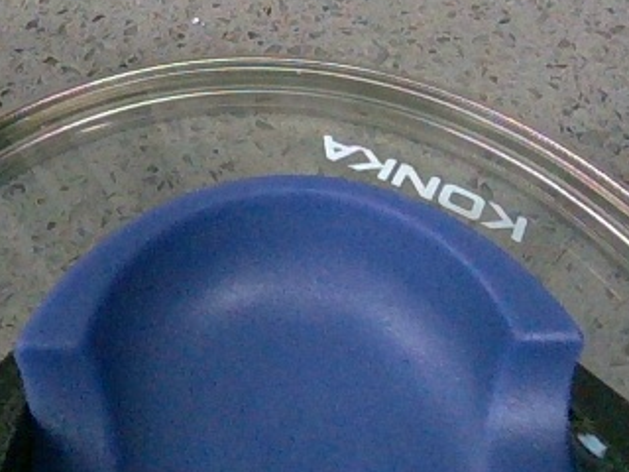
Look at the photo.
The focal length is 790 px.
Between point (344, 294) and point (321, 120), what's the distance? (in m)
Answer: roughly 0.072 metres
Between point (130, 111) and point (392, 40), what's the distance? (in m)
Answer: roughly 0.059 metres
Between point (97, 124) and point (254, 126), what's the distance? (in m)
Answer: roughly 0.030 metres
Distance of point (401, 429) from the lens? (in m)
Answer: Somewhere near 0.082 metres.
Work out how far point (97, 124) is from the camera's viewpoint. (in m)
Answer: It's about 0.145 metres away.
